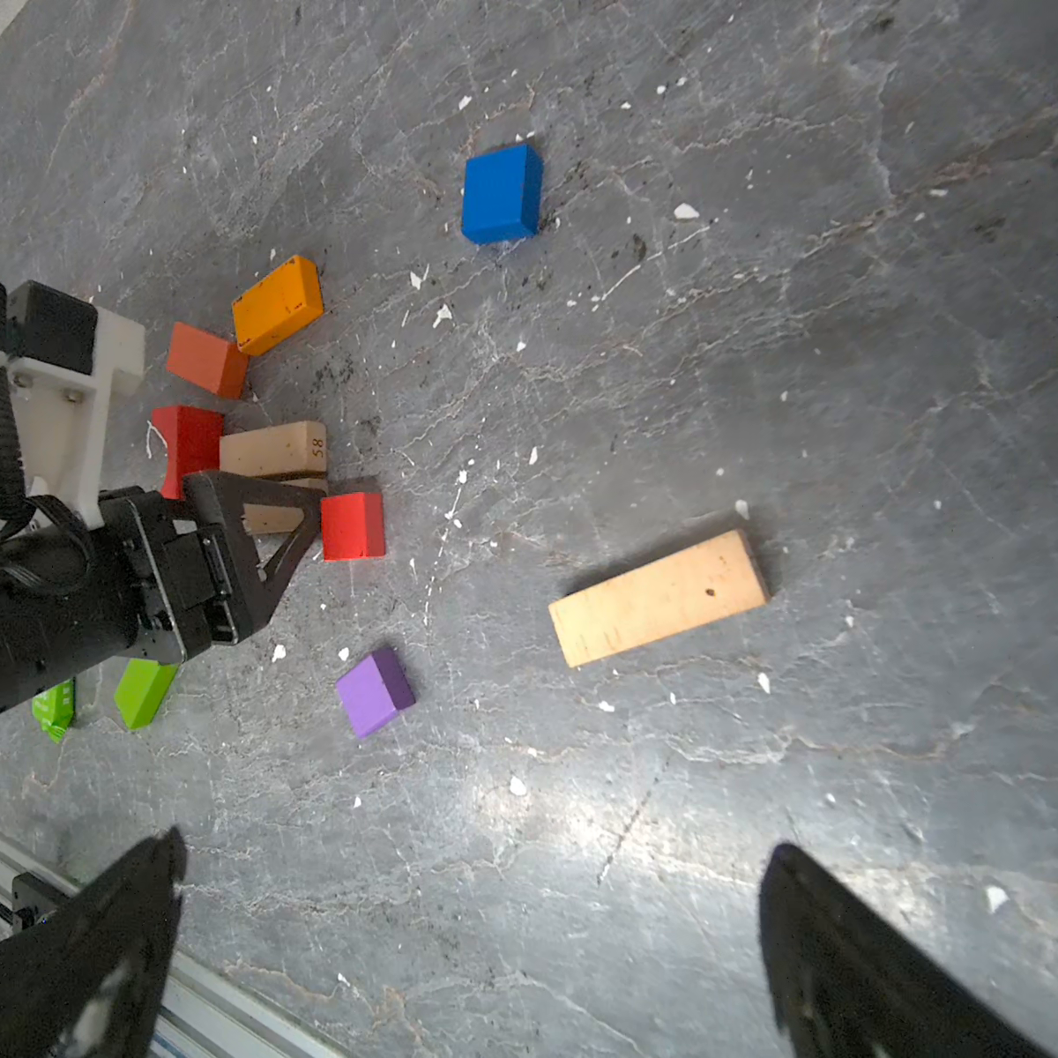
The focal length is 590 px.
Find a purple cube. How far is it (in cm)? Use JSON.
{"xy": [374, 689], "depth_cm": 28.3}
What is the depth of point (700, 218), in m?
0.217
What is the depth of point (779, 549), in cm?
20.3
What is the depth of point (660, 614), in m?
0.211
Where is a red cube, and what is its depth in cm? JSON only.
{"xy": [350, 516], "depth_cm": 29.2}
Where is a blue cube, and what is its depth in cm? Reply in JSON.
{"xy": [502, 178], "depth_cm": 24.5}
